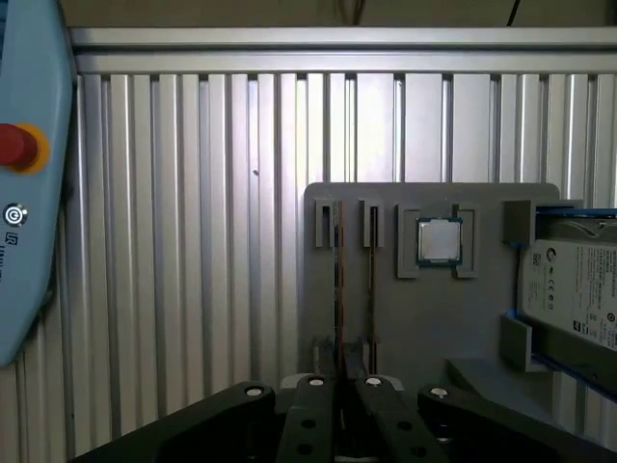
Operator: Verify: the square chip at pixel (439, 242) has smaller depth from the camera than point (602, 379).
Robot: no
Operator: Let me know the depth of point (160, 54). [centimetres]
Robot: Maybe 30.4 centimetres.
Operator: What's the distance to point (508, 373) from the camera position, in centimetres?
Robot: Roughly 31.0 centimetres.
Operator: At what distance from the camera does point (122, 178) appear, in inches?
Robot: Roughly 12.1 inches.
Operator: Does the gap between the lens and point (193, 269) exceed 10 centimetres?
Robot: yes
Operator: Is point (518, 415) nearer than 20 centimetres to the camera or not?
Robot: yes
